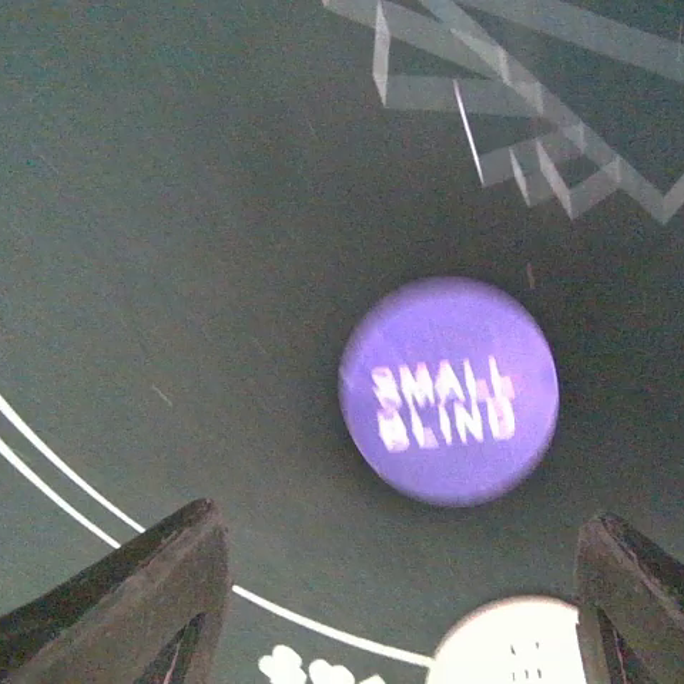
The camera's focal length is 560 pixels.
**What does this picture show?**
A purple-blue "SMALL BLIND" button lies on a dark surface between two gripper fingers, with part of a white round object nearby.

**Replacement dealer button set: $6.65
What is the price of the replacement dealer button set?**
The replacement dealer button set costs $6.65.

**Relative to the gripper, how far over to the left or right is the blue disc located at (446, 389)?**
Best guess: 0.8 cm right.

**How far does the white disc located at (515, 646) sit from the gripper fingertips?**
Distance is 5.3 cm.

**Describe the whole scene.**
A gripper's two dark fingers reach in from the lower corners over a dark surface printed with white lines and shapes. A round purple-blue button with white lettering sits near the middle, and part of a white round object shows at the bottom edge. Pale angular line patterns cross the top right.

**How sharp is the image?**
Slightly blurry and grainy

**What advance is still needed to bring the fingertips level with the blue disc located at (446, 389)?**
Around 3.3 cm to go.

